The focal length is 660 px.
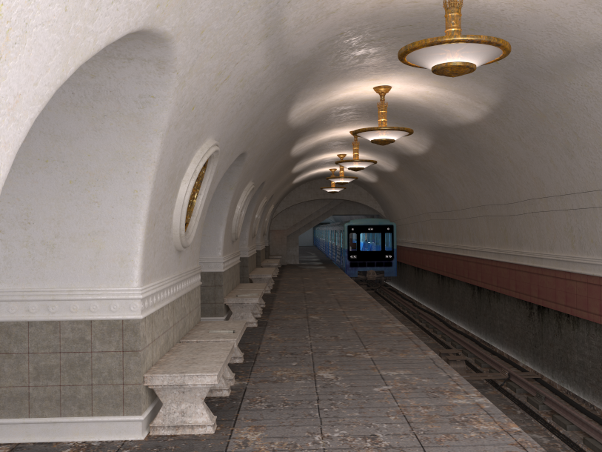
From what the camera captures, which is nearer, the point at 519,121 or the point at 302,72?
the point at 302,72

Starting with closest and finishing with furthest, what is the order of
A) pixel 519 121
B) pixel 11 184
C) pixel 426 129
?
pixel 11 184, pixel 519 121, pixel 426 129

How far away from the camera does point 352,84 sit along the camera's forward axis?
10.2 metres

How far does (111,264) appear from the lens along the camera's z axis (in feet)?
17.7

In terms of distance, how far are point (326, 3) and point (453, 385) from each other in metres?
4.10

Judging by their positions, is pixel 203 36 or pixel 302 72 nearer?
pixel 203 36

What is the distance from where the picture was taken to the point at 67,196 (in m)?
5.30

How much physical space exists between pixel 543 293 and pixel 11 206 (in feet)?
29.5

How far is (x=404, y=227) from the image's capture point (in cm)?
2559

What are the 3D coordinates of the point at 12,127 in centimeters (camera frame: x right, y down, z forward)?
(-115, -39, 266)

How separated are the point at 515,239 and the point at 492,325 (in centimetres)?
281

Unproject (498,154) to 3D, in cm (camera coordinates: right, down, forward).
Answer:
(357, -129, 1171)

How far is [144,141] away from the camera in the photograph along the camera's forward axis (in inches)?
199

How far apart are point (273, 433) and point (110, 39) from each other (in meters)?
3.49

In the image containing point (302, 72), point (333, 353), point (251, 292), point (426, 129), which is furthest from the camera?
point (426, 129)

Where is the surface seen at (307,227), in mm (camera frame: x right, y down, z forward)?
(337, 92, 32436)

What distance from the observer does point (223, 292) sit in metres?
11.4

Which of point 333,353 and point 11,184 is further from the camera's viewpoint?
point 333,353

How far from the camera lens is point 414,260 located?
2394cm

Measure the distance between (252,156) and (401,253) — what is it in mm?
16757

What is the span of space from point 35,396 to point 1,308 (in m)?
0.75

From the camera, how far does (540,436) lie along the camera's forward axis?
876 centimetres

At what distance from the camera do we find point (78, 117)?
490cm
